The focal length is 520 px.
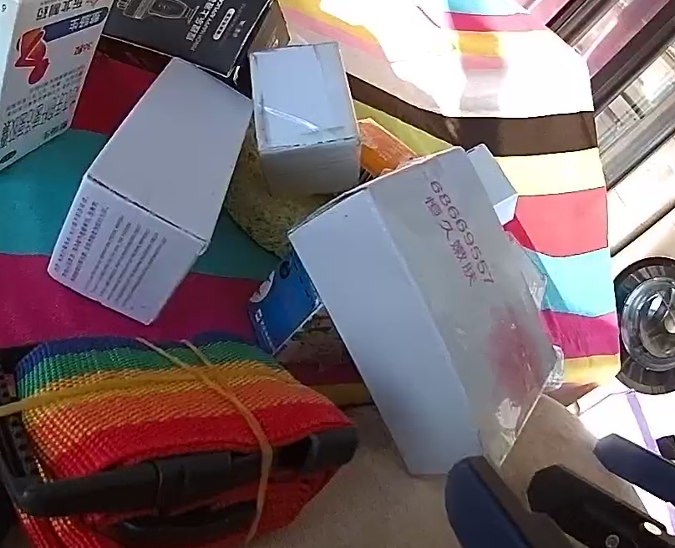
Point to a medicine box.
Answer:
(11, 53)

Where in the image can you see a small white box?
(303, 116)

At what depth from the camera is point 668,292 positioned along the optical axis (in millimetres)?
1555

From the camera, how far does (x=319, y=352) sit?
17.0 centimetres

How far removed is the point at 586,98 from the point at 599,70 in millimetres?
738

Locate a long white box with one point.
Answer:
(144, 204)

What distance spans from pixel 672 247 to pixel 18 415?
6.225ft

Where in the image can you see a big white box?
(412, 321)

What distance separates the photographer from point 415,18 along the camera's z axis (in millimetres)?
491

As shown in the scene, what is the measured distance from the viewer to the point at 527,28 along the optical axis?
52.4 centimetres

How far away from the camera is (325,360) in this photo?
0.175 meters

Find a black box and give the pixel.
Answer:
(195, 16)

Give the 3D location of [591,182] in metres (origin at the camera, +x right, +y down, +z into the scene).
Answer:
(0.265, -0.095, 0.481)

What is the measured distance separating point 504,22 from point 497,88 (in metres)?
0.117

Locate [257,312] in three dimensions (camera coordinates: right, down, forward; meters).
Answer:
(-0.026, 0.013, 0.168)

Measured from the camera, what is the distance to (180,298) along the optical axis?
153 mm

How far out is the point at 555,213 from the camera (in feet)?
1.545

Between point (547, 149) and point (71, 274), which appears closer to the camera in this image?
point (71, 274)

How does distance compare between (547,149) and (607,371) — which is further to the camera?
(547,149)

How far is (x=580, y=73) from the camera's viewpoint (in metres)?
0.497

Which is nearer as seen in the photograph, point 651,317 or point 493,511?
point 493,511

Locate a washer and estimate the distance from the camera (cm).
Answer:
(667, 325), 155.8 cm

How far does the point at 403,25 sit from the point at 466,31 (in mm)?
79
